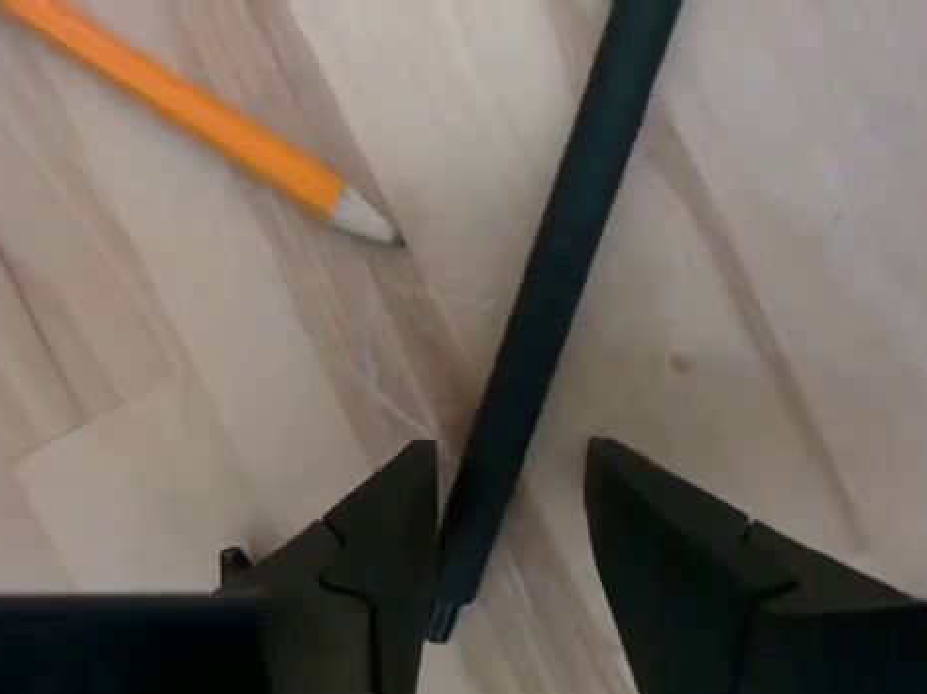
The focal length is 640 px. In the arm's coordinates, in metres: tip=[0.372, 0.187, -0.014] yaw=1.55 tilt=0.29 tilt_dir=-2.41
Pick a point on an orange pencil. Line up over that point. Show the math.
Orange pencil: at (184, 105)
Going straight down, the gripper lands at: (509, 466)
Offset right in the picture ≈ -0.049 m
Offset up in the picture ≈ 0.058 m
Picture right, in the arm's axes = (cos(yaw), sin(yaw)) = (cos(1.55), sin(1.55)) = (0.021, 1.000)
Picture up, in the arm's axes = (-sin(yaw), cos(yaw)) = (-1.000, 0.021)
Move = offset right × picture right + offset up × picture up = -0.049 × (0.021, 1.000) + 0.058 × (-1.000, 0.021) = (-0.059, -0.048) m
New position = tip + move = (0.372, 0.187) + (-0.059, -0.048) = (0.313, 0.139) m
Length of the move = √((-0.059)² + (-0.048)²) = 0.076 m
Lined up before the move (within 0.02 m)? 0.076 ≥ 0.02, so no
